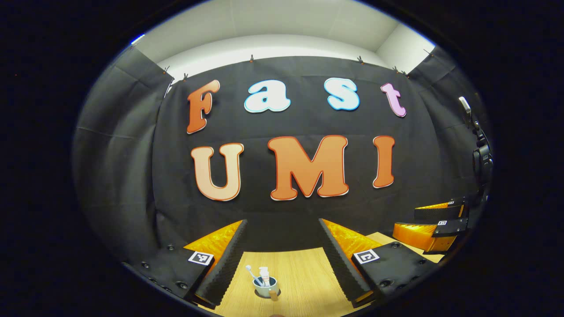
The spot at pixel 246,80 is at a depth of 0.538m.
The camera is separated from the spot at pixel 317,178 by 0.474m.
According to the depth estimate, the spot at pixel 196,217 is 0.480m from the camera.
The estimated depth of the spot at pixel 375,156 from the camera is 0.506m.
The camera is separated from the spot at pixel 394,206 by 0.496m.
